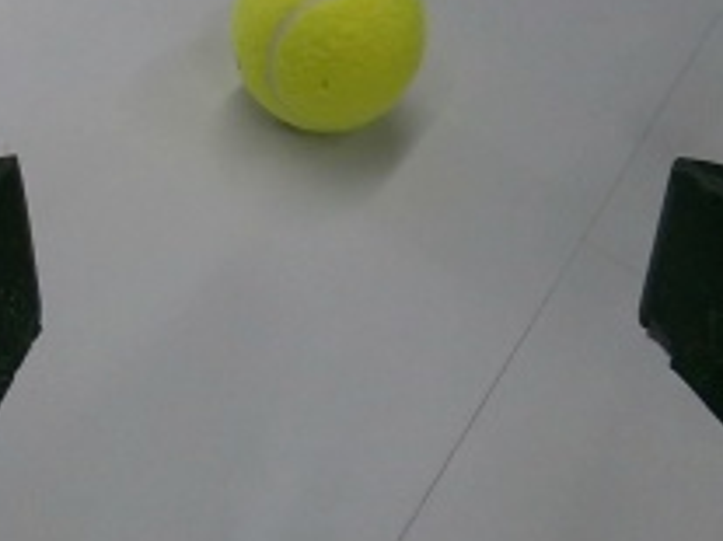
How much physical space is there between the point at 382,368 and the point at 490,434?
0.04 m

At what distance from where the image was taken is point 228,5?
317 mm

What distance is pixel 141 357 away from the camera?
211 millimetres

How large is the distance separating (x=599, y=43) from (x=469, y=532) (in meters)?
0.24

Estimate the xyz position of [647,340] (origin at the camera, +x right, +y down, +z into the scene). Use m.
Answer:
(0.092, 0.023, 0.256)

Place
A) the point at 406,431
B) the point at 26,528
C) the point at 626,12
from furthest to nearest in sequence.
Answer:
the point at 626,12 → the point at 406,431 → the point at 26,528

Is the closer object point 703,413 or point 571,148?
point 703,413

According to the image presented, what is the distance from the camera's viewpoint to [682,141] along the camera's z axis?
323 millimetres

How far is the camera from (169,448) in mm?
198

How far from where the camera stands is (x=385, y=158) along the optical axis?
280 mm

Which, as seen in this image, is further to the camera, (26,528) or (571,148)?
(571,148)

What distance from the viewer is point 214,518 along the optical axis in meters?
0.19

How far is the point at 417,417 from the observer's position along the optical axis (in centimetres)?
22.0

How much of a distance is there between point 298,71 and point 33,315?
159mm

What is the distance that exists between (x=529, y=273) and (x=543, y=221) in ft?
0.09

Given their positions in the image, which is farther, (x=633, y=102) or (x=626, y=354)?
(x=633, y=102)

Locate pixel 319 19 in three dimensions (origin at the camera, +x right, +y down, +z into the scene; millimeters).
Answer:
(-13, -77, 233)

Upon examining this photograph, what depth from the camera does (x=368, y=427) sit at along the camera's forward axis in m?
0.21

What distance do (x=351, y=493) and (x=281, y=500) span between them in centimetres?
1.9

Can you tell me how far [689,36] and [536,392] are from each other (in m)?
0.23

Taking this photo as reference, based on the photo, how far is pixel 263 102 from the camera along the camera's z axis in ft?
0.85

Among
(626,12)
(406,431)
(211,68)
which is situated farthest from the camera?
(626,12)

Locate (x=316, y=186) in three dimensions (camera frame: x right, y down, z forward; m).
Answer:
(-0.016, -0.029, 0.264)
